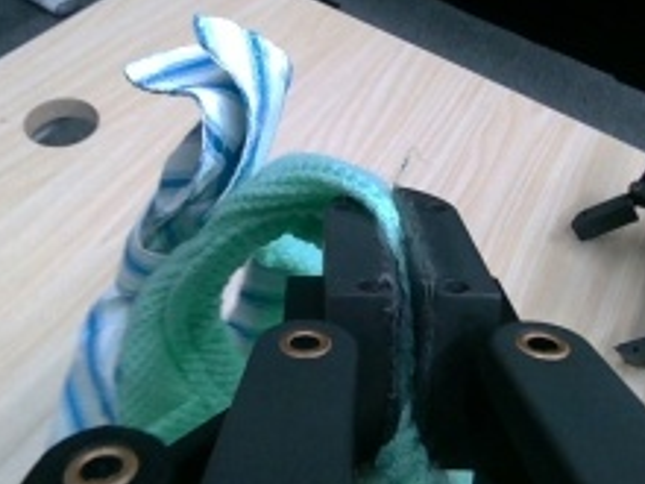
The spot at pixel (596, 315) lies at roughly 39.8 centimetres from the camera.
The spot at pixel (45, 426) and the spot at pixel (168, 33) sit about 32.1 centimetres from each other.
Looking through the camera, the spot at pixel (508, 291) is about 40.0 centimetres away.
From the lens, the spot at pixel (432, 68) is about 51.8 centimetres away.
